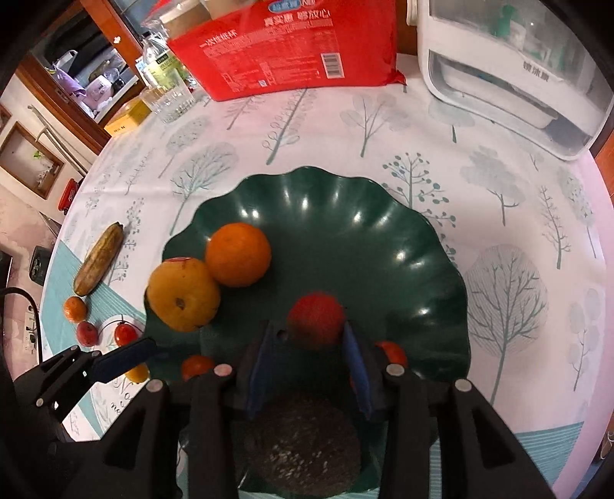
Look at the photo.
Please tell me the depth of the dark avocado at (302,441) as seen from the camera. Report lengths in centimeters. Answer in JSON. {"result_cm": 8.6}
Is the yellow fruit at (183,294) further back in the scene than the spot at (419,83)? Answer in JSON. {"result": false}
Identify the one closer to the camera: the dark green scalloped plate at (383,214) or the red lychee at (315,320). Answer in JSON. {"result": "red lychee"}
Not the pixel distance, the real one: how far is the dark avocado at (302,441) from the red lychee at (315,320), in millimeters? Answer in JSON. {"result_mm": 63}
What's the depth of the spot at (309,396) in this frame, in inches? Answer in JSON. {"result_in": 4.3}
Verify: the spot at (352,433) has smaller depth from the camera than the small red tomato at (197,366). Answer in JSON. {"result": true}
